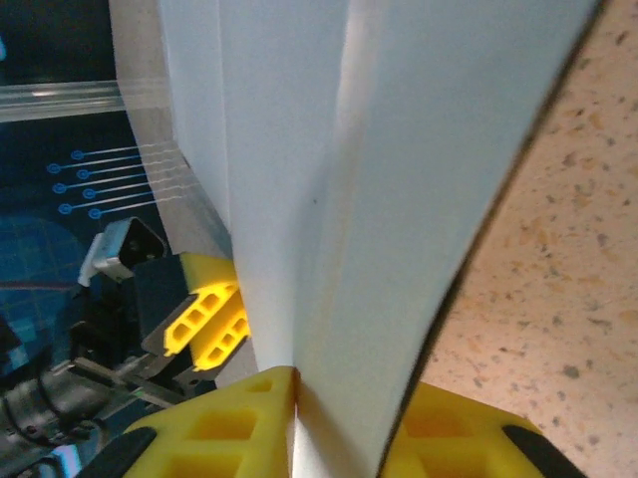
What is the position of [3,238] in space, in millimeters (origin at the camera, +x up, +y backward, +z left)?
(7, -581, 477)

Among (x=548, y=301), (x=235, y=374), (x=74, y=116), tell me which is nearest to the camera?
(x=548, y=301)

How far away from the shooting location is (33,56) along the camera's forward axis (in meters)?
0.584

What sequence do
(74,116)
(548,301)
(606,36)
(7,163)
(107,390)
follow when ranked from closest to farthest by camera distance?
(606,36), (548,301), (107,390), (7,163), (74,116)

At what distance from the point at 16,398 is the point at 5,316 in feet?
1.415

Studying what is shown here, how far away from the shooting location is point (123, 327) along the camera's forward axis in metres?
0.226

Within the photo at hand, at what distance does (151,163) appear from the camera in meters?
0.570

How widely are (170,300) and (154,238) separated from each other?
10.8cm

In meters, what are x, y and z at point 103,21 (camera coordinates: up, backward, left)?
(0.328, -0.570, 0.321)

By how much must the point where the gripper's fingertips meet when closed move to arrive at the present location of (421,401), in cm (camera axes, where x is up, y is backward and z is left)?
(0.5, 2.1, -1.7)

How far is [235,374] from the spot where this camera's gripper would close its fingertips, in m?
0.363

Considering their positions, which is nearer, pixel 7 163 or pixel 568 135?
pixel 568 135

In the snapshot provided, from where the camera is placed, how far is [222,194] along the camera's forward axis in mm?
240

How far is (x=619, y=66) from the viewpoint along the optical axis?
0.219 feet

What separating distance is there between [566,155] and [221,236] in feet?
0.923

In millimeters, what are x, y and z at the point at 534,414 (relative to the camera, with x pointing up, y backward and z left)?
(-45, -100, -56)

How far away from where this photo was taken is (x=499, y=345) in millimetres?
104

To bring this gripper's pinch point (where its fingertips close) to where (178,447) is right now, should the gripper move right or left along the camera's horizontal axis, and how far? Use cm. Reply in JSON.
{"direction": "left", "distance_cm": 2.3}

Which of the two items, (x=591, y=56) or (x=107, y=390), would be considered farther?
(x=107, y=390)

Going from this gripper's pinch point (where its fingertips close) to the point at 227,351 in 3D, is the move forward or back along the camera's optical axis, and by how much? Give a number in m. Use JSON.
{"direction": "forward", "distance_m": 0.157}

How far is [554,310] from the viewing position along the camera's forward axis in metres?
0.088

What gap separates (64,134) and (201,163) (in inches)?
21.24

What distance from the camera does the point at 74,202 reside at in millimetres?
635

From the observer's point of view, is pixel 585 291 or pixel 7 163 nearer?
pixel 585 291

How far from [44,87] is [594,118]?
79.5 cm

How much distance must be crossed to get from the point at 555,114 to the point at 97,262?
275 mm

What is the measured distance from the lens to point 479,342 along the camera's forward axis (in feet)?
0.362
